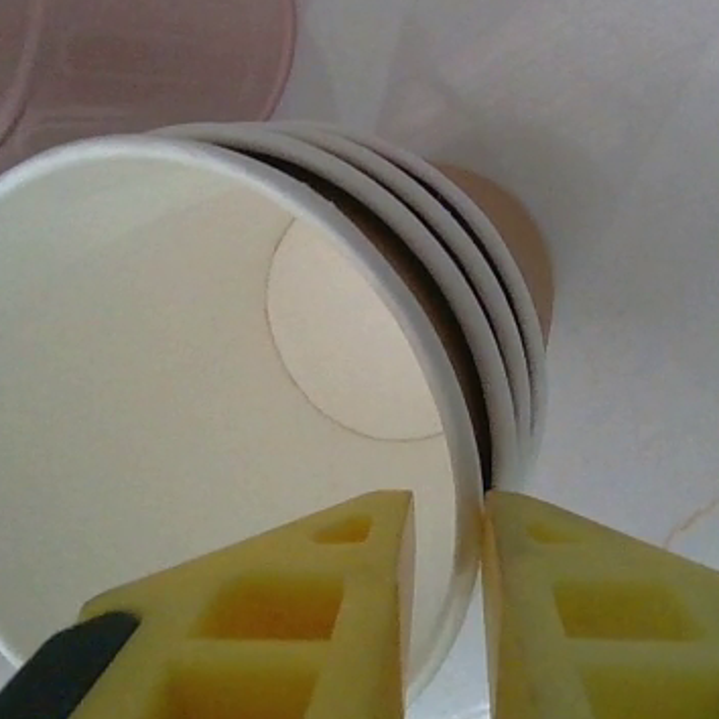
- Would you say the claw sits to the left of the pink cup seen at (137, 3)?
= No.
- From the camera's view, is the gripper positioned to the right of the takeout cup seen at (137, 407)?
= Yes.
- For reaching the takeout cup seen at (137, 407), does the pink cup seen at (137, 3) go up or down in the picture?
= down
